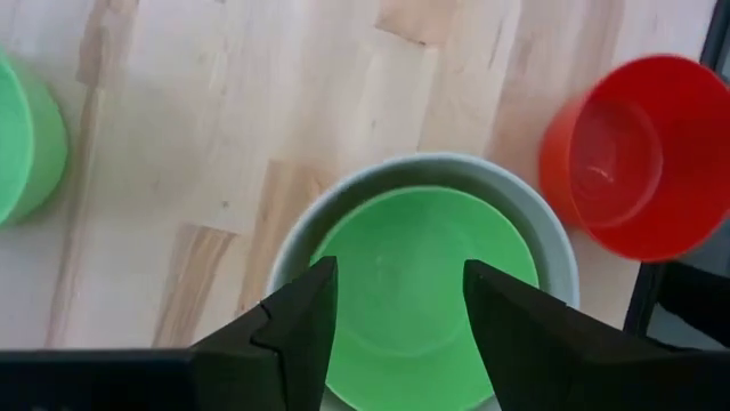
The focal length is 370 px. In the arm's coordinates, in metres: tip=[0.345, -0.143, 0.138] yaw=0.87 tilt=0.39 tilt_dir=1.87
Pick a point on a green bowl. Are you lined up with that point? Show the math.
Green bowl: at (422, 268)
Spot straight below the gripper: (349, 240)
Error right in the picture ~ 0.047 m
Error up in the picture ~ -0.020 m
Picture right, in the arm's axes = (cos(yaw), sin(yaw)) = (cos(0.87), sin(0.87)) = (0.645, 0.764)
Picture up, in the arm's axes = (-sin(yaw), cos(yaw)) = (-0.764, 0.645)
Move = error right * picture right + error up * picture up = 0.047 * (0.645, 0.764) + (-0.020) * (-0.764, 0.645) = (0.046, 0.023) m
Target = tip + move = (0.345, -0.143) + (0.046, 0.023) = (0.391, -0.120) m
Distance to move = sqrt(0.046**2 + 0.023**2) = 0.051 m
Lined up (within 0.02 m)? 0.051 >= 0.02, so no
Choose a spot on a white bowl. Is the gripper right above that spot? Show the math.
White bowl: at (548, 233)
Spot straight below the gripper: (349, 240)
Error right in the picture ~ 0.093 m
Error up in the picture ~ 0.006 m
Picture right, in the arm's axes = (cos(yaw), sin(yaw)) = (cos(0.87), sin(0.87)) = (0.645, 0.764)
Picture up, in the arm's axes = (-sin(yaw), cos(yaw)) = (-0.764, 0.645)
Move = error right * picture right + error up * picture up = 0.093 * (0.645, 0.764) + 0.006 * (-0.764, 0.645) = (0.055, 0.075) m
Target = tip + move = (0.345, -0.143) + (0.055, 0.075) = (0.400, -0.068) m
Distance to move = sqrt(0.055**2 + 0.075**2) = 0.093 m
Lined up (within 0.02 m)? 0.093 >= 0.02, so no
